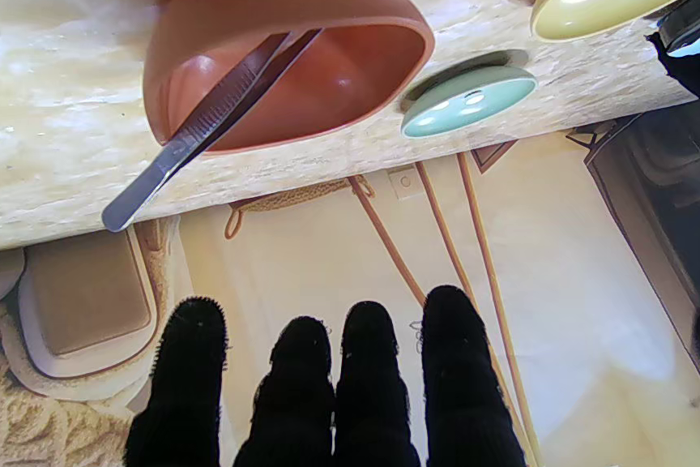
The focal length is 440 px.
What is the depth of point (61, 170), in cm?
25.2
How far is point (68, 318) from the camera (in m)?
0.39
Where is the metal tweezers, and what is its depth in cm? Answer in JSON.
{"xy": [228, 101], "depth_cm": 14.7}
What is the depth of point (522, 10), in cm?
22.9
